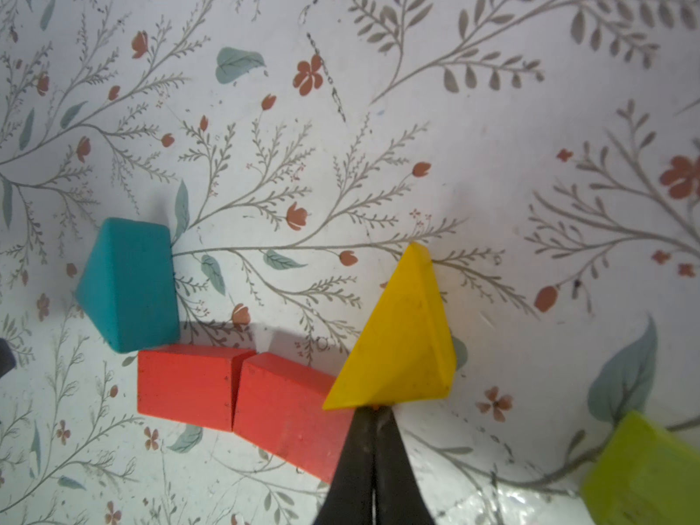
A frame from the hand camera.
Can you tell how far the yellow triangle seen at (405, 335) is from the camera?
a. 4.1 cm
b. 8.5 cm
b. 8.5 cm
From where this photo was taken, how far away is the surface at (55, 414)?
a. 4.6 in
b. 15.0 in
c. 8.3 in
c. 8.3 in
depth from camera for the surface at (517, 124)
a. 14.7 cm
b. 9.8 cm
b. 9.8 cm
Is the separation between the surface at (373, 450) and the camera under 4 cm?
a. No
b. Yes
a. No
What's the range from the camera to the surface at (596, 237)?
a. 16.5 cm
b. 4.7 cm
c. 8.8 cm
c. 8.8 cm
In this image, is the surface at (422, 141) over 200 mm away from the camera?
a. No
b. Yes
a. No
